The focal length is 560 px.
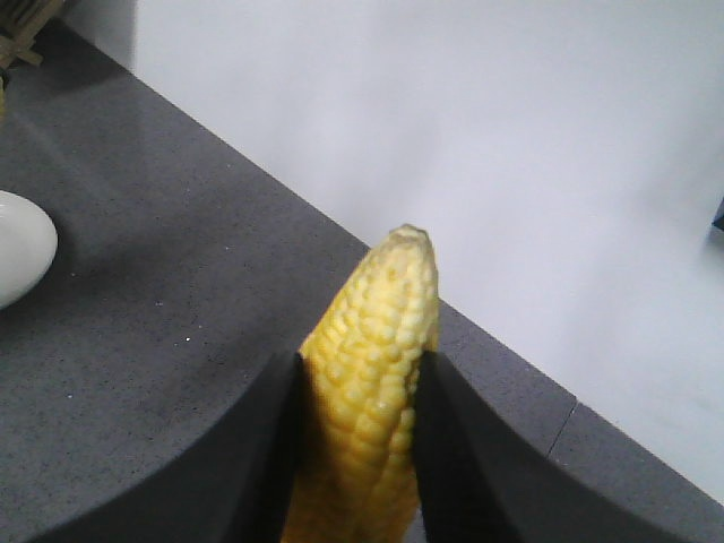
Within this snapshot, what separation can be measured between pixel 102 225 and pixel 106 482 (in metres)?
0.325

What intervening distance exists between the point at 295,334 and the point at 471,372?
0.213m

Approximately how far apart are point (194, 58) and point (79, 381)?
494mm

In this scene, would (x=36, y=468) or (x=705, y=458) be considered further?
(x=705, y=458)

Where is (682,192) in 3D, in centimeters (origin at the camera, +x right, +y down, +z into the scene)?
(28.7, -5.7, 51.0)

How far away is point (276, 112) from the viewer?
77.4 centimetres

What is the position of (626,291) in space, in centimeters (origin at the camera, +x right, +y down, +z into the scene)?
(27.2, 3.6, 58.5)

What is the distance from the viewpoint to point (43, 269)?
607 millimetres

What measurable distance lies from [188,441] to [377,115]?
0.413 metres

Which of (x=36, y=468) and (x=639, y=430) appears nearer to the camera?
(x=36, y=468)

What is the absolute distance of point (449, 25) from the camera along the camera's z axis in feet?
1.874

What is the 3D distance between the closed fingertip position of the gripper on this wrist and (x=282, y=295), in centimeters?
57.6

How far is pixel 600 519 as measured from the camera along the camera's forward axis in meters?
0.064

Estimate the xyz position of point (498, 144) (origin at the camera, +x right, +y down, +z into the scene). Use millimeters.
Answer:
(144, -118, 596)

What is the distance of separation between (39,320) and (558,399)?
0.584 meters

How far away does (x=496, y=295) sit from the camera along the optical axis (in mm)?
689

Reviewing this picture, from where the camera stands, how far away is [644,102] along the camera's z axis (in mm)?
495

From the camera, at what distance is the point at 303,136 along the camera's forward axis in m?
0.764

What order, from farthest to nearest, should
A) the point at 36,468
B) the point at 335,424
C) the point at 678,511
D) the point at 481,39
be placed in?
1. the point at 678,511
2. the point at 481,39
3. the point at 36,468
4. the point at 335,424

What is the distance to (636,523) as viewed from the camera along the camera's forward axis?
6.4 cm

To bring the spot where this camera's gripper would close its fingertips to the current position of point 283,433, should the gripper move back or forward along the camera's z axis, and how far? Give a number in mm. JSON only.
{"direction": "back", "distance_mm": 29}

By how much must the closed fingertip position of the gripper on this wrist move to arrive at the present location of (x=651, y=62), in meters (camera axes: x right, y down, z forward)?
(0.243, -0.193, 0.359)

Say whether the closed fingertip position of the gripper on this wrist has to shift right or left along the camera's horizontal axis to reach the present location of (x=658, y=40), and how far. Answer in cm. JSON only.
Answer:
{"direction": "right", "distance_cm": 24.4}

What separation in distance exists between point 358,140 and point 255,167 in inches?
8.10

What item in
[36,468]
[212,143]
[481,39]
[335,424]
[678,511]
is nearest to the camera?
[335,424]

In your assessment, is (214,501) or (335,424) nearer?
(214,501)

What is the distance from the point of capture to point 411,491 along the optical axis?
4.63 inches
